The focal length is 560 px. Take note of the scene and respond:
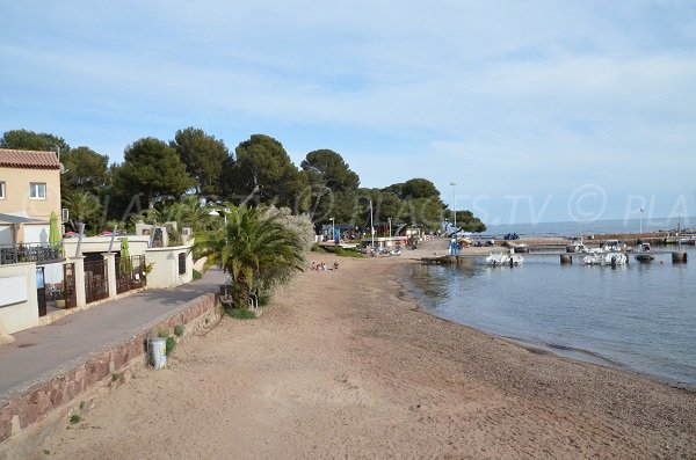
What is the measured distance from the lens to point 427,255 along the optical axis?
6956 centimetres

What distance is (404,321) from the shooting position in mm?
22797

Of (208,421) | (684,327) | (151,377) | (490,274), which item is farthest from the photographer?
(490,274)

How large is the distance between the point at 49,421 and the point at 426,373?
8.46 m

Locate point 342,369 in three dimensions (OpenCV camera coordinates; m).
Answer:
(-0.12, 3.29, 13.16)

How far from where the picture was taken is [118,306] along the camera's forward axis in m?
16.5

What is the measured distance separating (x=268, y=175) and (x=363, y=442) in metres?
47.5

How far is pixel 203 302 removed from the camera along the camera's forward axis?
53.9 ft

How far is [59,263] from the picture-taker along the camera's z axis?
1565 cm

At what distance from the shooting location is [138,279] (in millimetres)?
20547

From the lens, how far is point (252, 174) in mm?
54875

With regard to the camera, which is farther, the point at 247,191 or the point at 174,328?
the point at 247,191

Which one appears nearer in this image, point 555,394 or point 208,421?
point 208,421

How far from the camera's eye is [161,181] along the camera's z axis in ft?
133

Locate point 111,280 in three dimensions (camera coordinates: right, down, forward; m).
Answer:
(-7.57, 1.64, 17.84)

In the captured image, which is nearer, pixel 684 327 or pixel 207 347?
pixel 207 347

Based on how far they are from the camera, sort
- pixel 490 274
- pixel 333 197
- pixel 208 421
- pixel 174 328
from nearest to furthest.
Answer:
pixel 208 421 → pixel 174 328 → pixel 490 274 → pixel 333 197

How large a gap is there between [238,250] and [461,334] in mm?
8677

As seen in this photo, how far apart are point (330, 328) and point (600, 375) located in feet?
28.3

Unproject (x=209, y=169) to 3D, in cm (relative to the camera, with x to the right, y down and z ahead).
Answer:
(-1302, -566, 5228)

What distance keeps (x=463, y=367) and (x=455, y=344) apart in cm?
360

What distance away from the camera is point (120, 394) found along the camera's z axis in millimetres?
9633

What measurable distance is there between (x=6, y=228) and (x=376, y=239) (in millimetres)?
59845
